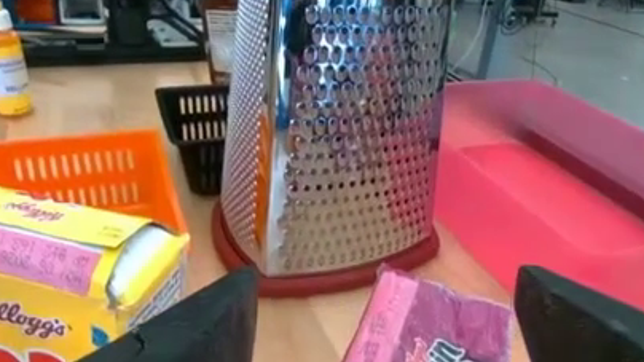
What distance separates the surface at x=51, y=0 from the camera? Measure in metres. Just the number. 2.22
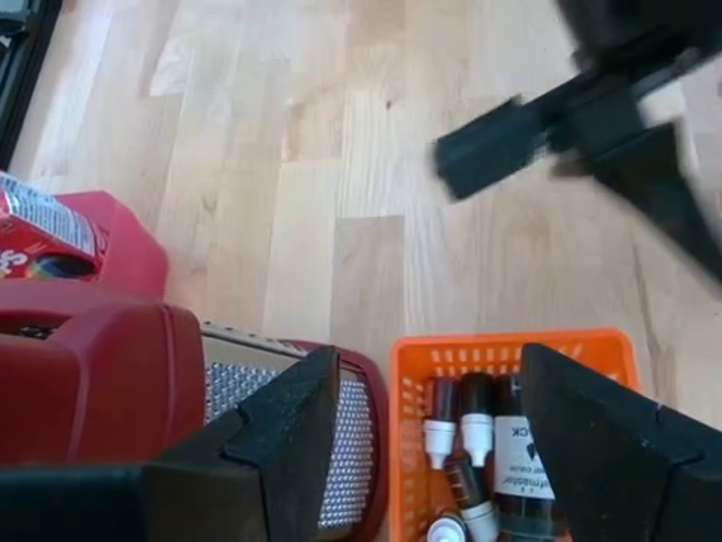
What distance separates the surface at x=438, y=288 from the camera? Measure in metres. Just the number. 0.31
